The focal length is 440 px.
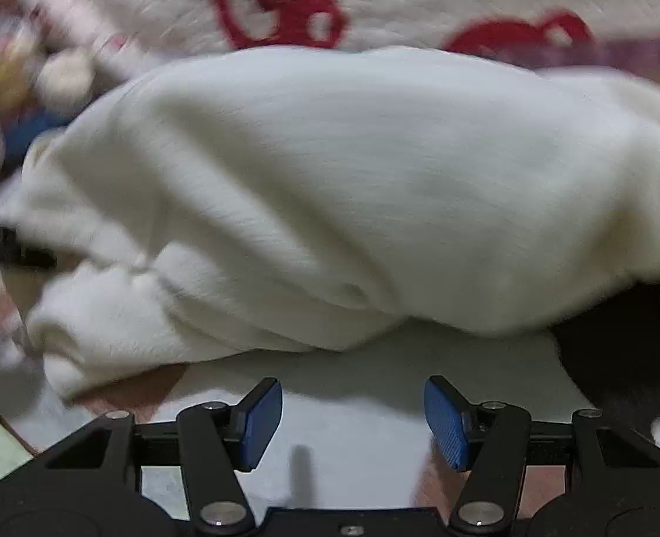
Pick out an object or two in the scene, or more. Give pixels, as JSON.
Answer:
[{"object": "white fleece garment", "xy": [387, 187]}]

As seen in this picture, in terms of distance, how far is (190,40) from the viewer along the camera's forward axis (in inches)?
24.21

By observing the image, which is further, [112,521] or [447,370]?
[447,370]

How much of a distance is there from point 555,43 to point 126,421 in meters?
0.521

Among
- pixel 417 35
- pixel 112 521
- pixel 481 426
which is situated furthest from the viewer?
pixel 417 35

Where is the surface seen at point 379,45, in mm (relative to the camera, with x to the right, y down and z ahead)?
(59, -281, 498)

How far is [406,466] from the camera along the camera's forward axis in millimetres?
160

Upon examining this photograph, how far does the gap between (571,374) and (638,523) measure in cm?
15.2

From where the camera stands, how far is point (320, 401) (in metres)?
0.191

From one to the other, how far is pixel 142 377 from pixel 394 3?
18.96 inches

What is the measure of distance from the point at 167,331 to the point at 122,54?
2.276 feet

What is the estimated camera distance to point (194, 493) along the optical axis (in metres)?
0.060

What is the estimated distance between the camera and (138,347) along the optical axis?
0.198 meters

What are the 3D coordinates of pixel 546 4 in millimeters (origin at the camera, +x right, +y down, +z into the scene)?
(234, -298, 378)

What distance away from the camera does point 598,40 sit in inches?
14.62

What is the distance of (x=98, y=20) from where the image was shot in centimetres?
65.1

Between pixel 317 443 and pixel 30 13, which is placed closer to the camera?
pixel 317 443

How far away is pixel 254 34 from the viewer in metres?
0.562
